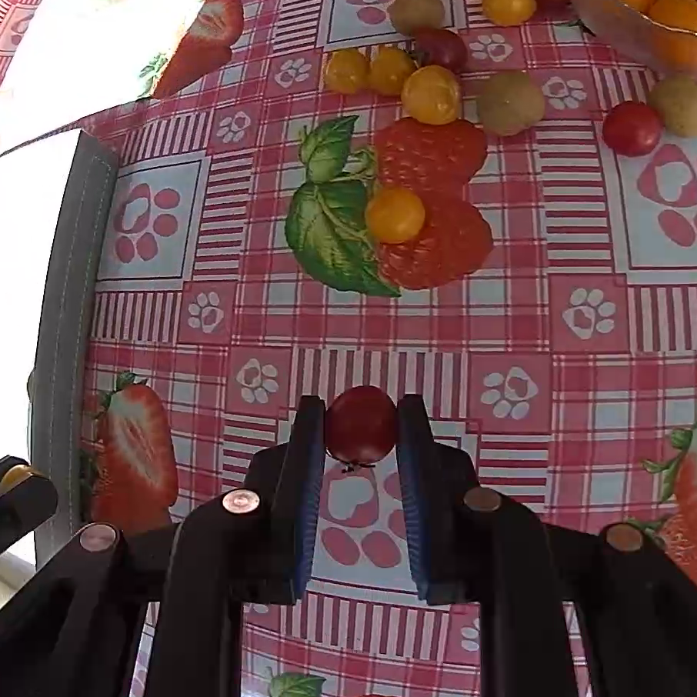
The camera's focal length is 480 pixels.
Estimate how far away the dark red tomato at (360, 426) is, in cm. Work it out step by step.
Physical size ≈ 2.1 cm
Endpoints: (360, 386), (360, 465)
Size in the image = 465 − 386 = 79 px
Distance = focal length × physical size / size in the image = 480 × 2.1 / 79 = 12.8 cm
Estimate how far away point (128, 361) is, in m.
0.209
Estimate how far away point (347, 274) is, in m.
0.184
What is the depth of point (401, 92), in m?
0.179
